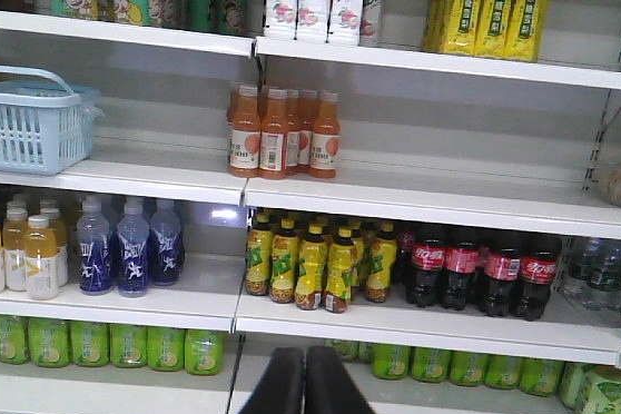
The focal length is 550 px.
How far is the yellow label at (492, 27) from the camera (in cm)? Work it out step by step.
Actual span: about 5.8 cm
Edges: (477, 25), (506, 30)
Span in pixels = sqrt((506 - 477)^2 + (30 - 25)^2) = 29 px
Distance = focal length * actual span / span in pixels = 550 * 5.8 / 29 = 110.0 cm
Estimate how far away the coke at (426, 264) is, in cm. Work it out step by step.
Actual span: about 7.6 cm
Edges: (411, 262), (442, 267)
Span in pixels = sqrt((442 - 411)^2 + (267 - 262)^2) = 31 px
Distance = focal length * actual span / span in pixels = 550 * 7.6 / 31 = 134.8 cm
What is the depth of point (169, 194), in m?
1.145
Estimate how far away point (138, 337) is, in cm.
143.9
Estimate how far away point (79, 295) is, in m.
1.110
